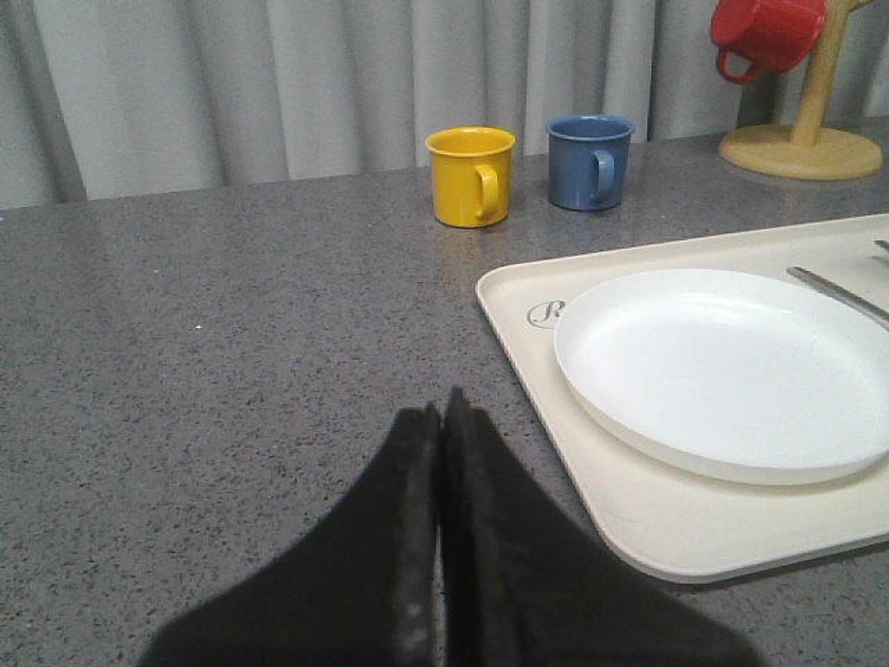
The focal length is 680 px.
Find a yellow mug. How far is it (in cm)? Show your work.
Position in the image: (471, 177)
Edges: (431, 177), (511, 177)
Span in the image = 511 − 431 = 80 px
True span ≈ 6.9 cm
Distance = focal length × true span / span in the image = 680 × 6.9 / 80 = 58.6 cm
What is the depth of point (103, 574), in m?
0.287
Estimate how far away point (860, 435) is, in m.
0.336
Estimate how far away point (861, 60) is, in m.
0.788
